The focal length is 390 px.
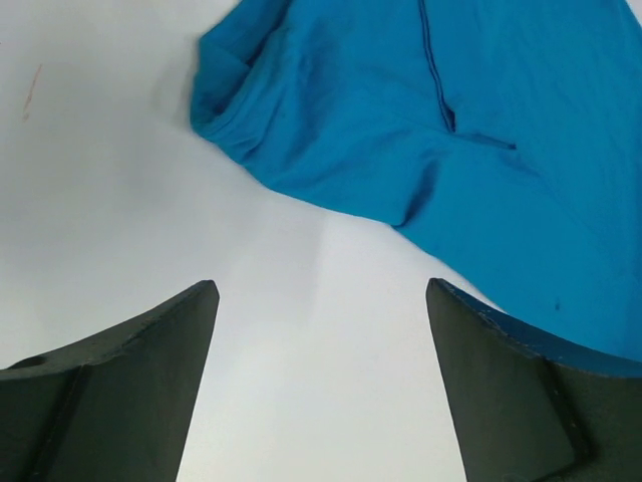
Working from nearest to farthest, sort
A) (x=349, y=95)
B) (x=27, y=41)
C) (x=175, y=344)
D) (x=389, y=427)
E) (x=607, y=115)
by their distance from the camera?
1. (x=175, y=344)
2. (x=27, y=41)
3. (x=349, y=95)
4. (x=389, y=427)
5. (x=607, y=115)

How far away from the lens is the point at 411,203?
25.8 cm

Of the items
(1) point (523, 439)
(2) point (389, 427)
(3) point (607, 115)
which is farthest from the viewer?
(3) point (607, 115)

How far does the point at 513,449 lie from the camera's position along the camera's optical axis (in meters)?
0.083

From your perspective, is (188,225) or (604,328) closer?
(188,225)

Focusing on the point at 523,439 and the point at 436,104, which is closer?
the point at 523,439

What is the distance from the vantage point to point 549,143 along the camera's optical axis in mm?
333

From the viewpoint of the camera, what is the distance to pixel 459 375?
0.116 m

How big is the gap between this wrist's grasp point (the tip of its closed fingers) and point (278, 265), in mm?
74

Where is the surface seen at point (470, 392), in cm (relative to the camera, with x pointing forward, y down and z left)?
(10.7, 4.2, -4.1)

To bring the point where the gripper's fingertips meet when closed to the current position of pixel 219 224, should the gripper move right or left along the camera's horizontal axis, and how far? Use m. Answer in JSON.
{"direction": "left", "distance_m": 0.052}

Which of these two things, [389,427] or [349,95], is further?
[389,427]

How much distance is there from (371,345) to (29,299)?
0.610 ft

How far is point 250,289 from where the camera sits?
0.212 m

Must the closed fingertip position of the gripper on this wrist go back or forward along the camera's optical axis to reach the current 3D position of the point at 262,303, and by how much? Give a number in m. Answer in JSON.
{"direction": "forward", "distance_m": 0.067}

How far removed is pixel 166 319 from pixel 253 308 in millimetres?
112

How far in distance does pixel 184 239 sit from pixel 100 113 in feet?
0.219

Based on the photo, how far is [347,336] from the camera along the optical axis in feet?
0.804

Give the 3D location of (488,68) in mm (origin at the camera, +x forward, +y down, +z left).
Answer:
(288, -125, -122)

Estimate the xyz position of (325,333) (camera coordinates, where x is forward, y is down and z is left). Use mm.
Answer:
(237, 58, -1)

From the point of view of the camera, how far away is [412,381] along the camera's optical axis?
27.5cm

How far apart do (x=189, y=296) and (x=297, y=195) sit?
0.353 feet

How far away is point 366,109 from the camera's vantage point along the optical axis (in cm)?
22.9

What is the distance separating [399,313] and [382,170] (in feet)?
0.319

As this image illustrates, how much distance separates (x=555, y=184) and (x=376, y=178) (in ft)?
0.651

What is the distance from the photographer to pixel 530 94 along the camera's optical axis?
0.317 m

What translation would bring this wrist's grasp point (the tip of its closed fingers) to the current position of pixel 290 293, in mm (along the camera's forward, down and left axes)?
(75, 14, 17)
